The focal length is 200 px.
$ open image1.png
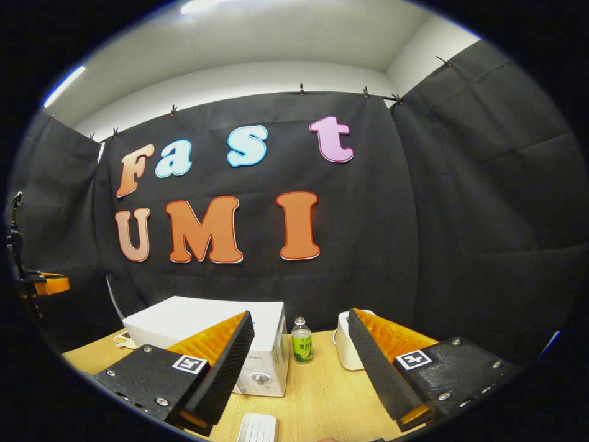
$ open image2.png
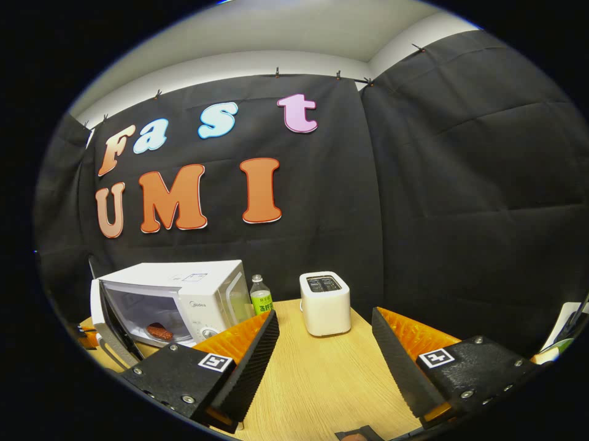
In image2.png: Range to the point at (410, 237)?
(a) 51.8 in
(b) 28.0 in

b

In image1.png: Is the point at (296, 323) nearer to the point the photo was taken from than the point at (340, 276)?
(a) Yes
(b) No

a

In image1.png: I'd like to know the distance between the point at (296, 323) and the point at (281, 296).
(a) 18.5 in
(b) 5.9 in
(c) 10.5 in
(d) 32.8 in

c

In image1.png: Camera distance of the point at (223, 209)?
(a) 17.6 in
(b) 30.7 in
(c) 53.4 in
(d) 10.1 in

b

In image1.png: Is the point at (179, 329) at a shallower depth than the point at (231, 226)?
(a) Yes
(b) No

a

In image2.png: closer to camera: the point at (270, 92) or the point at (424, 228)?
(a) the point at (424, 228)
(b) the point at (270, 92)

a

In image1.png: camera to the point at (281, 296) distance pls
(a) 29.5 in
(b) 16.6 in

a

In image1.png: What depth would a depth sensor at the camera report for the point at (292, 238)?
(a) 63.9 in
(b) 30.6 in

b

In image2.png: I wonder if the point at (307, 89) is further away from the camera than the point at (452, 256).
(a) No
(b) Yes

b

